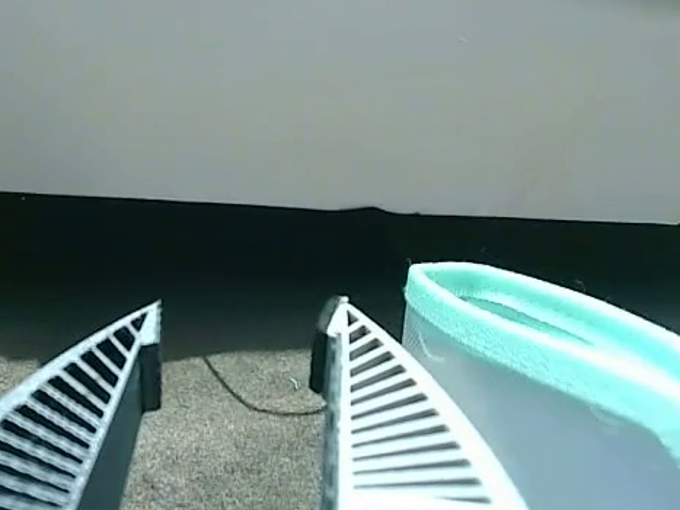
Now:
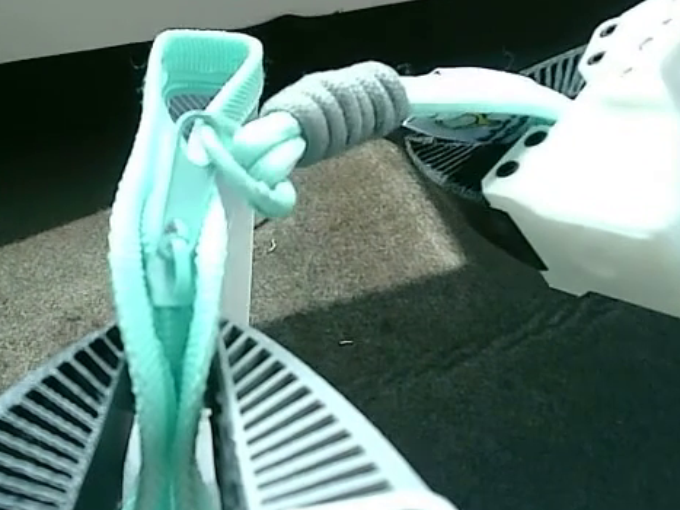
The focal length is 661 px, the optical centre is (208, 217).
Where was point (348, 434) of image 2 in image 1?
on the gripper
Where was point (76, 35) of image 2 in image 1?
[175, 185]
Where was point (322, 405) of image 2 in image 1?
on the gripper
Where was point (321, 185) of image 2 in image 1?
hidden
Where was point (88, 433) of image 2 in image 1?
on the gripper
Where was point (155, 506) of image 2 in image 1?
out of view
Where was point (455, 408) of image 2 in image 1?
out of view
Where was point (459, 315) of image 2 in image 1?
out of view
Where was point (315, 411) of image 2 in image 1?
on the gripper
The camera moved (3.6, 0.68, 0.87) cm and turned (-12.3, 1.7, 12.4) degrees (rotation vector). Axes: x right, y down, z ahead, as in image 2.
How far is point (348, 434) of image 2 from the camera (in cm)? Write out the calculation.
In image 1: it moves with the camera, so can't triangulate
Depth ≈ 9.2 cm
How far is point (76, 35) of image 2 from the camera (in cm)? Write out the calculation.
In image 1: (175, 185)
Lens distortion: small
Corrected for the turn = (175, 185) rotated by (12.3, -1.7, -12.4) degrees = (132, 50)
Parallax in x = 132 − 76 = 56 px
Pixels from centre = 132 − 208 = -76 px
Depth = (focal length × move right − pixels from centre × move ahead) ÷ parallax = (661 × 3.6 − (-76) × 0.87) ÷ 56 = (2379.6 − (-66.12)) ÷ 56 = 2445.72 ÷ 56 = 43.7 cm
